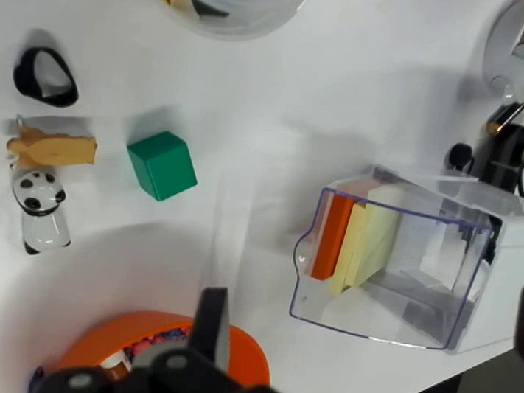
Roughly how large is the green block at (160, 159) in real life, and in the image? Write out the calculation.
True size ≈ 3.9 cm
Endpoints: (152, 136), (174, 194)
Apparent size = sqrt((174 - 152)^2 + (194 - 136)^2) = 62 px
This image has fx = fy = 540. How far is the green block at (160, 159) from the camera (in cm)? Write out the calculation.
Depth = focal length * true size / apparent size = 540 * 3.9 / 62 = 34.0 cm
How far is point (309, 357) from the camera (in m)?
0.555
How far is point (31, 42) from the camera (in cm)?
28.7
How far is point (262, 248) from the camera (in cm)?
45.2
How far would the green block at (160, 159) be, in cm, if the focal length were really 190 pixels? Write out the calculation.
Depth = focal length * true size / apparent size = 190 * 3.9 / 62 = 12.0 cm
